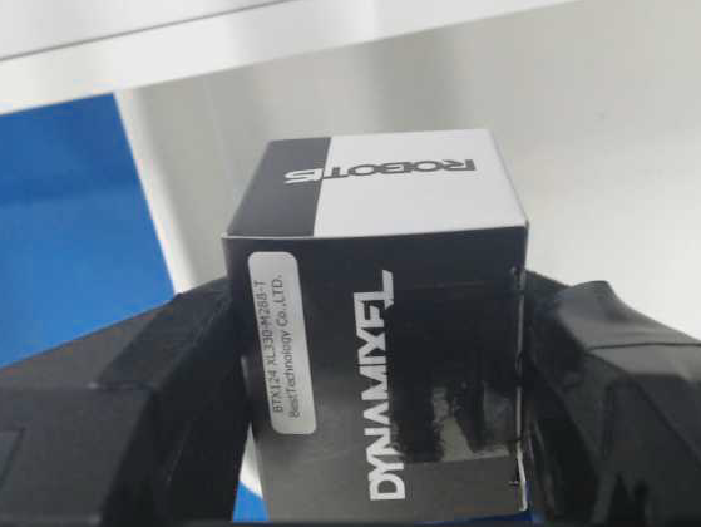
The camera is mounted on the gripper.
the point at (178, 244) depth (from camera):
31.6cm
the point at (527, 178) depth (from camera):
33.2cm
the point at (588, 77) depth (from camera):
31.4cm
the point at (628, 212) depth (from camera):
33.3cm
